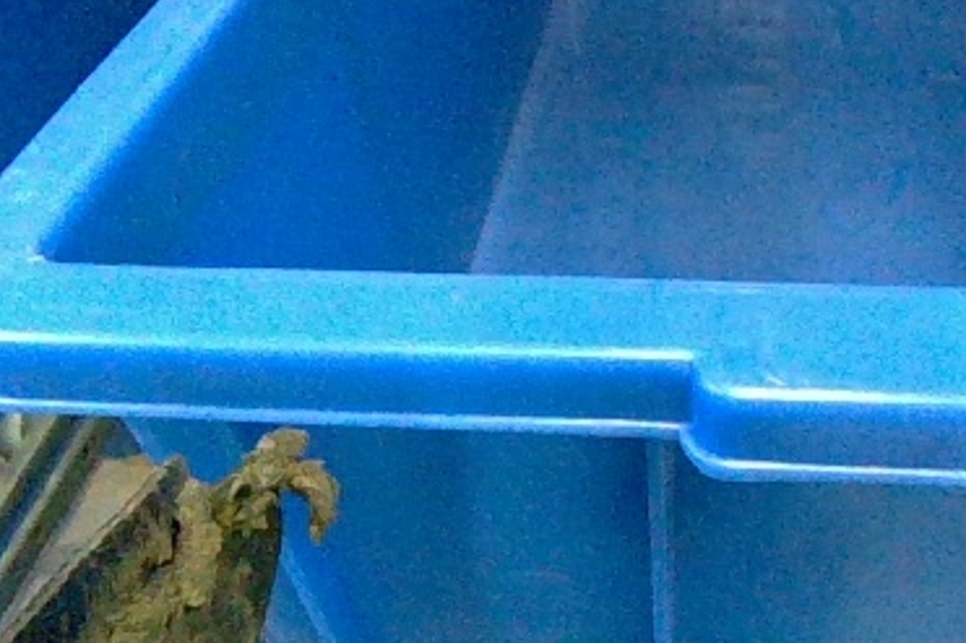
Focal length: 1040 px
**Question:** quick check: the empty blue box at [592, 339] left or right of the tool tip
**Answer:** left

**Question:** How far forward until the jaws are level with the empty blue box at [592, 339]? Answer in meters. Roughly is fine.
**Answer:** roughly 0.03 m

